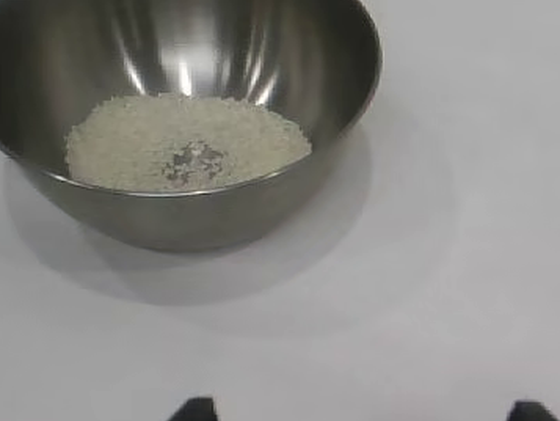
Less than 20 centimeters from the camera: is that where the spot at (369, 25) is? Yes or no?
no
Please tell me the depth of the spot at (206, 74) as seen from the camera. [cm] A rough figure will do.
52 centimeters
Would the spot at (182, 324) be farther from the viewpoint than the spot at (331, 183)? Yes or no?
no
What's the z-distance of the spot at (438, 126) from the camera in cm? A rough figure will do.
51 centimeters
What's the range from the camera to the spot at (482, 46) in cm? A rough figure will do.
57 centimeters
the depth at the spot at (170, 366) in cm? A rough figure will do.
40 centimeters
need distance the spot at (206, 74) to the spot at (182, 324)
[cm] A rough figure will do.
18 centimeters
